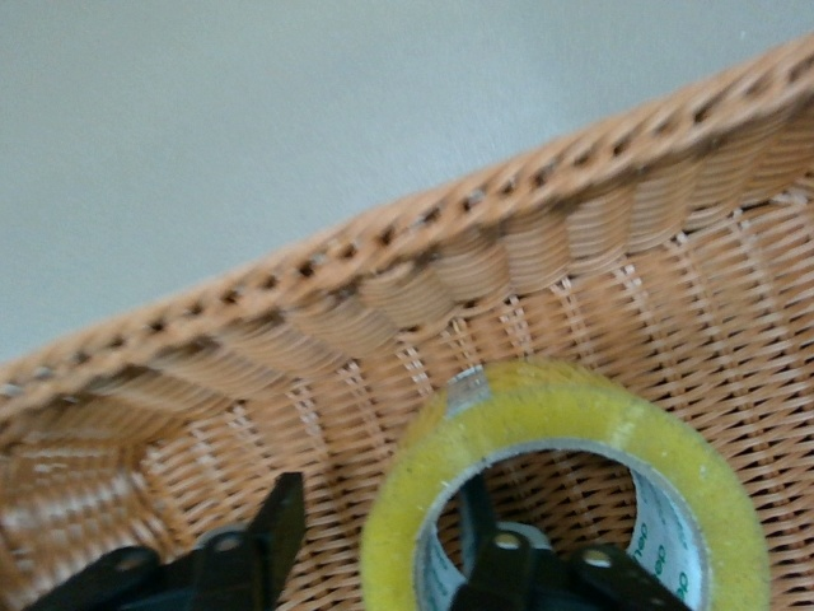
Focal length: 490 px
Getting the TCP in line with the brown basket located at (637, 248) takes 4 inches right and 3 inches up.
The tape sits 4 inches from the gripper's fingertips.
